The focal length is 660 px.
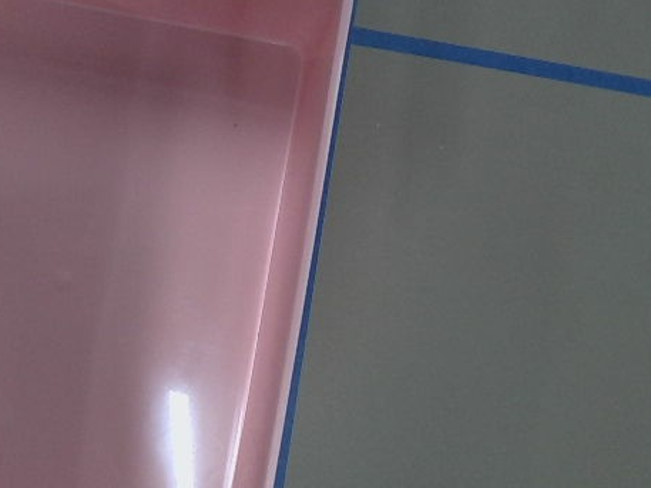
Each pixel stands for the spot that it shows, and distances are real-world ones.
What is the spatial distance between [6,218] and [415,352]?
24.3 centimetres

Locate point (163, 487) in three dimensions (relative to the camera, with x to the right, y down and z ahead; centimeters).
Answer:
(-9.2, 13.7, 37.3)

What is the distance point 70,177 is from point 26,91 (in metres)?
0.053

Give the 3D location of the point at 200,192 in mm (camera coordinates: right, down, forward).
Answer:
(-71, -29, 370)

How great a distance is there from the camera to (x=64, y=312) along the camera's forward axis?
36.3 cm

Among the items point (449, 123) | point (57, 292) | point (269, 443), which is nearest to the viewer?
point (269, 443)

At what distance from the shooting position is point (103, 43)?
14.15 inches

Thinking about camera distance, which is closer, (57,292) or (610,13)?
(57,292)

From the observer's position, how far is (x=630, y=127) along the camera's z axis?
40.2cm

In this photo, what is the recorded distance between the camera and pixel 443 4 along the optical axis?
38.5 centimetres

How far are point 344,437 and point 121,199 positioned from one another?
18.6cm

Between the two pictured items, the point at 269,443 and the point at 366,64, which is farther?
the point at 366,64

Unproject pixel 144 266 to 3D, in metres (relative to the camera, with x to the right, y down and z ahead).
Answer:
(-0.102, 0.013, 0.367)

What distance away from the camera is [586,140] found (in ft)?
1.308

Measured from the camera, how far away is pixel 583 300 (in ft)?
1.317

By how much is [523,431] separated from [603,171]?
16.3 centimetres

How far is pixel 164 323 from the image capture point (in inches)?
14.56

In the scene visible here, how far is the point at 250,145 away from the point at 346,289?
3.93 inches

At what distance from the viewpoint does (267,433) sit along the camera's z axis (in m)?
0.295

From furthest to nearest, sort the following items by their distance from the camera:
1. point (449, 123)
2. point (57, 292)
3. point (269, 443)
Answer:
point (449, 123) → point (57, 292) → point (269, 443)

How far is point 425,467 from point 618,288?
15.8 centimetres

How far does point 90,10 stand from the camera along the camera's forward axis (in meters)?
0.358
